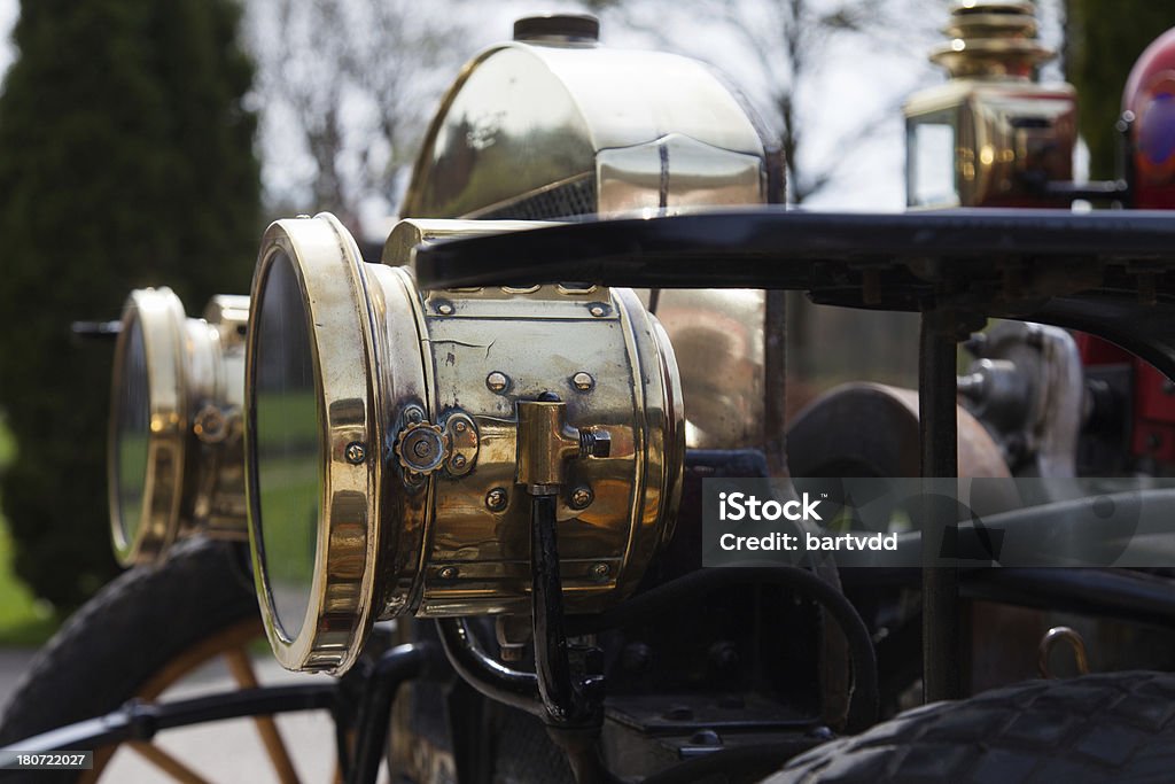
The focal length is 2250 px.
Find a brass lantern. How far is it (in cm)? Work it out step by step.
Position in the image: (176, 425)
Edge pixels: (158, 558), (178, 297)
Size in pixels = sqrt((178 - 158)^2 + (558 - 297)^2) = 262 px
Actual size: about 19.3 cm
Depth = focal length * actual size / size in pixels = 2250 * 19.3 / 262 = 165.7 cm
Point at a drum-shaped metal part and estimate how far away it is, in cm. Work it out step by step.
Position in the image: (443, 441)
Edge pixels: (249, 444), (683, 437)
Size in pixels = sqrt((683 - 249)^2 + (444 - 437)^2) = 434 px
Actual size: about 22.9 cm
Depth = focal length * actual size / size in pixels = 2250 * 22.9 / 434 = 118.7 cm
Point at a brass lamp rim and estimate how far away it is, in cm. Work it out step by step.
Position in the image: (336, 435)
Edge pixels: (323, 212), (329, 672)
Size in pixels = sqrt((329 - 323)^2 + (672 - 212)^2) = 460 px
Actual size: about 24.0 cm
Depth = focal length * actual size / size in pixels = 2250 * 24.0 / 460 = 117.4 cm
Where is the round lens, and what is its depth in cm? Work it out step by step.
Position in the image: (286, 447)
Edge pixels: (279, 253), (293, 637)
Size in pixels = sqrt((293 - 279)^2 + (637 - 253)^2) = 384 px
Actual size: about 22.8 cm
Depth = focal length * actual size / size in pixels = 2250 * 22.8 / 384 = 133.6 cm
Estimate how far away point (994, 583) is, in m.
1.330
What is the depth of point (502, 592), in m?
1.208
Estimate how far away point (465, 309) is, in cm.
119.7
